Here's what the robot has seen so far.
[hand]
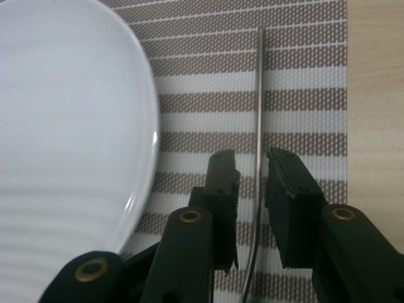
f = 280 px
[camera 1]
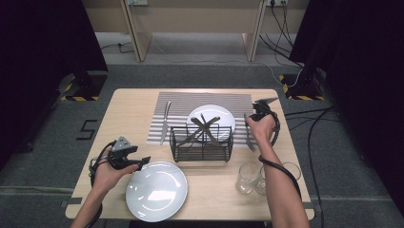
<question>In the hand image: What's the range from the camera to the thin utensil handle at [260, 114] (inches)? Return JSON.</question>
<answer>{"estimate_in": 5.5}</answer>
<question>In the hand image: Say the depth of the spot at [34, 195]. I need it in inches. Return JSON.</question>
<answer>{"estimate_in": 7.0}</answer>
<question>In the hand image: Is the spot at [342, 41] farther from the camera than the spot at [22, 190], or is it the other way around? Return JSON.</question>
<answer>{"estimate": "spot at [22, 190]"}</answer>
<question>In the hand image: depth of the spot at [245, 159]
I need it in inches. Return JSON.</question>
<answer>{"estimate_in": 5.5}</answer>
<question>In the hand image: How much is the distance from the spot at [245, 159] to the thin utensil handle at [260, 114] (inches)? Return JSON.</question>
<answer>{"estimate_in": 1.0}</answer>
